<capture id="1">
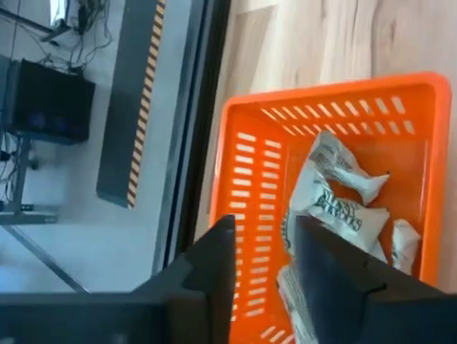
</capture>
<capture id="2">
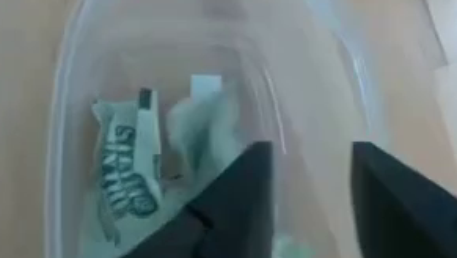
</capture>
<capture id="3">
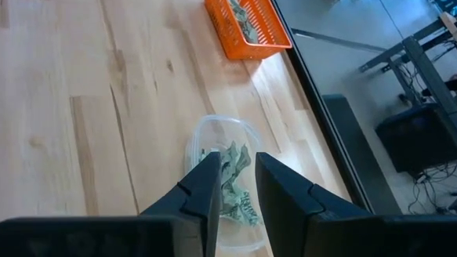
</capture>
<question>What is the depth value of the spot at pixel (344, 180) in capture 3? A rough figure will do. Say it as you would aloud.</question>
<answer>forty-six centimetres</answer>
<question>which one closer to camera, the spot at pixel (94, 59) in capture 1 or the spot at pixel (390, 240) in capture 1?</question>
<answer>the spot at pixel (390, 240) in capture 1</answer>
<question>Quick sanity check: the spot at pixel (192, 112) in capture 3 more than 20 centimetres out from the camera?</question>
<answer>yes</answer>
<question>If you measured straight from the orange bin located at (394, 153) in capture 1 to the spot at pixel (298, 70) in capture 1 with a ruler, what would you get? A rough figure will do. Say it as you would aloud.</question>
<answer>nine centimetres</answer>
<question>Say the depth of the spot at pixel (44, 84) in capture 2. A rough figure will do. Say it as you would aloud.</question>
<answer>seventeen centimetres</answer>
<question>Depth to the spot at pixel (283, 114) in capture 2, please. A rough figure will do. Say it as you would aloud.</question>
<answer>twenty centimetres</answer>
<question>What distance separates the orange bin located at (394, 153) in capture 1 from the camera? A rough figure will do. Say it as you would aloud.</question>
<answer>seventeen centimetres</answer>
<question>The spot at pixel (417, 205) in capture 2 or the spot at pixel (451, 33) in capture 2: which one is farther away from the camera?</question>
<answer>the spot at pixel (451, 33) in capture 2</answer>
